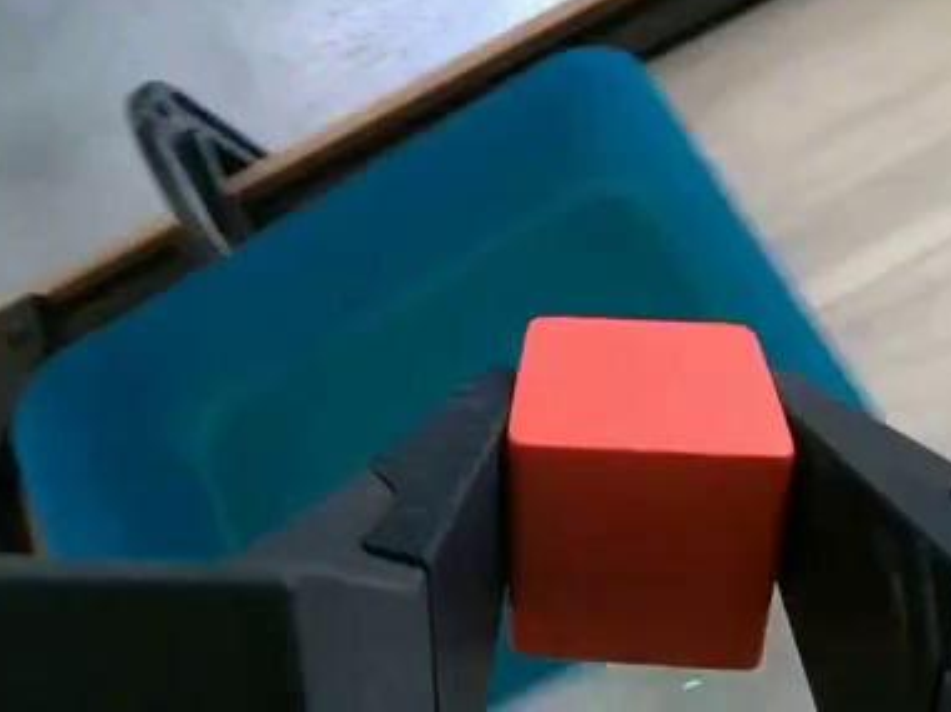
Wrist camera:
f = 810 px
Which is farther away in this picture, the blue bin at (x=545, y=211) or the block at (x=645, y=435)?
The blue bin.
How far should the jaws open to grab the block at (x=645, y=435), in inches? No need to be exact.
I'd put it at 1 inch.
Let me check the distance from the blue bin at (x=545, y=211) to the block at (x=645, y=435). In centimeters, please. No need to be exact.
18 centimeters
